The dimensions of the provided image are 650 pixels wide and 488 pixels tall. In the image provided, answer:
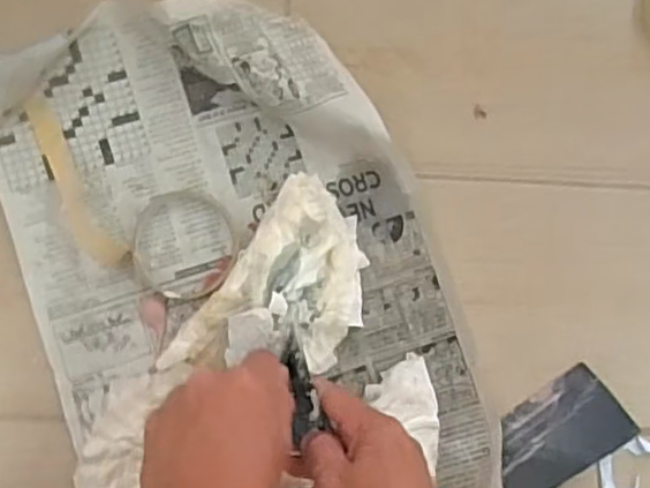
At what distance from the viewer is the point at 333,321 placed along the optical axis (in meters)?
0.590

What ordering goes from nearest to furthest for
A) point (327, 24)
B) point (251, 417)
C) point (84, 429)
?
point (251, 417) → point (84, 429) → point (327, 24)

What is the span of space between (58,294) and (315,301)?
19.7cm

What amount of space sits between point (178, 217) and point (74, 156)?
92mm

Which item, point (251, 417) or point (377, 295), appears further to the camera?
point (377, 295)

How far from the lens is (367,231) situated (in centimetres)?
61.4

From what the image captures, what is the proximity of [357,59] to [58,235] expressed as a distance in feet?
0.921

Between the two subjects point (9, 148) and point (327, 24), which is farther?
point (327, 24)

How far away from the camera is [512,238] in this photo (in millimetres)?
627

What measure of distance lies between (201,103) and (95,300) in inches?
6.97

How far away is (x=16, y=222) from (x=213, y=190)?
0.494 feet

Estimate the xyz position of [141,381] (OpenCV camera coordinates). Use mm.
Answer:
(-139, 103, 575)

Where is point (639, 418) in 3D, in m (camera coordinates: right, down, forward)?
(0.250, 0.138, 0.608)

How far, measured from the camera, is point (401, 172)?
1.983ft

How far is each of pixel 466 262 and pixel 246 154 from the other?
0.650 feet

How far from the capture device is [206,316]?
1.853 ft

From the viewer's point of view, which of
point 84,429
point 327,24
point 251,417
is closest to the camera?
point 251,417

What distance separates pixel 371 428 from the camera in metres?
0.459

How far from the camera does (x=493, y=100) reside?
0.637 metres

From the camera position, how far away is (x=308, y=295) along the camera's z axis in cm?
58.2

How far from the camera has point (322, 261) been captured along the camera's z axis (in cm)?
59.4

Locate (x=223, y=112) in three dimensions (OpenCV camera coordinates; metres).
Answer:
(-0.082, -0.106, 0.615)

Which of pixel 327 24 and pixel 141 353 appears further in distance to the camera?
pixel 327 24
